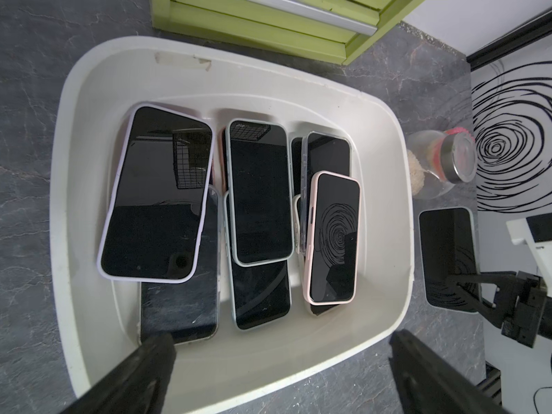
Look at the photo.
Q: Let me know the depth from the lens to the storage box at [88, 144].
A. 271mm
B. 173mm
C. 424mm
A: B
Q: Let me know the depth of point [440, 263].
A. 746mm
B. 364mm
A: B
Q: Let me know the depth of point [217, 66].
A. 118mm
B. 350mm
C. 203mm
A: C
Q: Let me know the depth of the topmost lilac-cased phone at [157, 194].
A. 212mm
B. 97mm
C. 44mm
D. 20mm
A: A
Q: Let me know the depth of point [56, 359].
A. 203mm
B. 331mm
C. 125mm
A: A
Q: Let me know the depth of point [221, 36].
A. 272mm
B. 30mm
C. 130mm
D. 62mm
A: A
